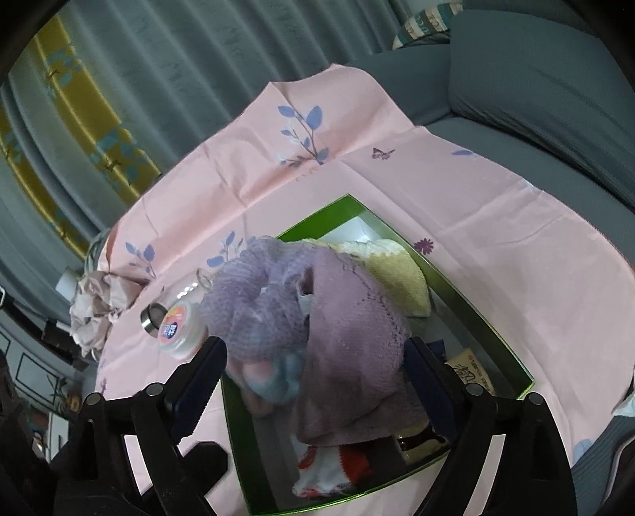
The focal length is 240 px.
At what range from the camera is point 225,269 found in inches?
8.00

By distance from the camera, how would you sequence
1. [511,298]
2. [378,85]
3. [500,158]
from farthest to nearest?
1. [378,85]
2. [500,158]
3. [511,298]

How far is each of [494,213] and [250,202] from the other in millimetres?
526

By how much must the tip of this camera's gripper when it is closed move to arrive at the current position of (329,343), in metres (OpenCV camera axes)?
(0.007, 0.006, 0.012)

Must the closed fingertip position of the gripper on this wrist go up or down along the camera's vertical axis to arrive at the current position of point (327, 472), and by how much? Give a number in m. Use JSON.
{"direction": "down", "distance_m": 0.089}

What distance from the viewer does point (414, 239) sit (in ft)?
0.948

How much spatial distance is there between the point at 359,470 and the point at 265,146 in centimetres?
60.8

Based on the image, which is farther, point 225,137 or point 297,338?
point 225,137

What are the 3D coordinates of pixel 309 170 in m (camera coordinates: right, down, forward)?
(-0.014, -0.235, 0.537)

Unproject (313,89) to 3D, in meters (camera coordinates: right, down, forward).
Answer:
(-0.005, -0.446, 0.479)

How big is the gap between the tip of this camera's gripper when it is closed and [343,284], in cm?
3.9

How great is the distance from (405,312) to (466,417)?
0.130m

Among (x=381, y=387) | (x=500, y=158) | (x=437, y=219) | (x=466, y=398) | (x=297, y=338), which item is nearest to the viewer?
(x=466, y=398)

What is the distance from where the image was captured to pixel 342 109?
1.584ft

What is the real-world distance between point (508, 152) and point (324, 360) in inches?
19.90

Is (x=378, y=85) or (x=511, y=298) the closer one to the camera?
(x=511, y=298)

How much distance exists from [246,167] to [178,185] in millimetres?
195

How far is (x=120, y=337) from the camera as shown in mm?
497

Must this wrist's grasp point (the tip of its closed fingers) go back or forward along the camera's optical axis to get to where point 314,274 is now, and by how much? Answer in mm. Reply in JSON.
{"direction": "forward", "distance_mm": 42}

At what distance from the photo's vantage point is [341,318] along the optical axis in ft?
0.465

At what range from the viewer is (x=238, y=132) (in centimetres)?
52.7

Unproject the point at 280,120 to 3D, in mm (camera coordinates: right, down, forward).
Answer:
(-81, -353, 491)

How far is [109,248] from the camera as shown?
56.8 cm

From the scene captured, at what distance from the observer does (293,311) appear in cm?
16.8

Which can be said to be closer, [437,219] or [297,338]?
[297,338]

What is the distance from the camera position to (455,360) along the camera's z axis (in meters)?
0.136

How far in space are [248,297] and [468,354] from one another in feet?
0.548
